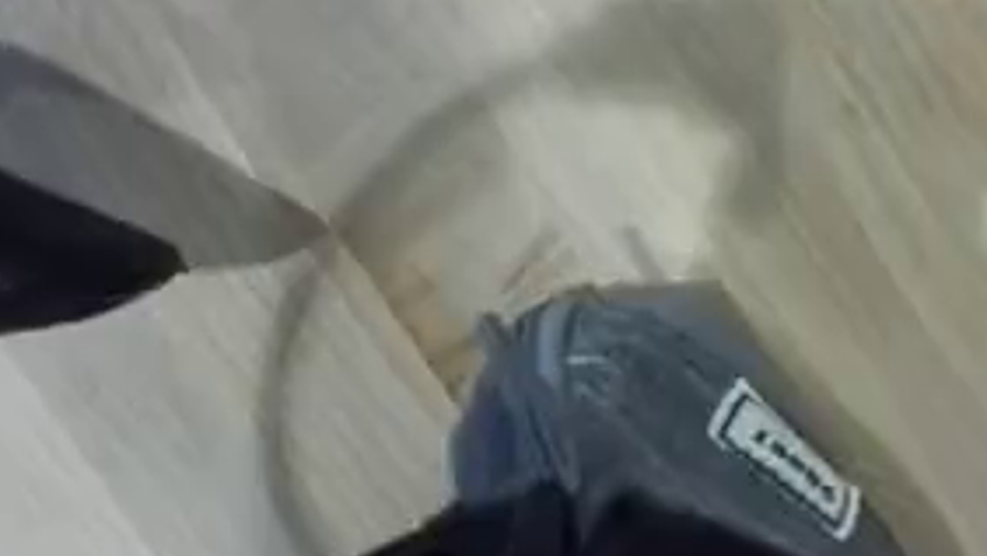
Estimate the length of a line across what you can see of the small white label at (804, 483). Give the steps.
Actual size ≈ 3.4 cm
Opposite edges: (721, 403), (852, 529)
Size in the image = √((852 - 721)² + (529 - 403)²) = 182 px
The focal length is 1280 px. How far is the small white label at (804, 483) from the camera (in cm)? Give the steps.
Distance from the camera = focal length · actual size / size in the image = 1280 · 3.4 / 182 = 23.9 cm
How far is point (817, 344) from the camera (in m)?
0.304
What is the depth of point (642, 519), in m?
0.188
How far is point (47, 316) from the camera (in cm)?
23.0
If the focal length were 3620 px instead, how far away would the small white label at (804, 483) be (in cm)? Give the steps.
Distance from the camera = focal length · actual size / size in the image = 3620 · 3.4 / 182 = 67.6 cm
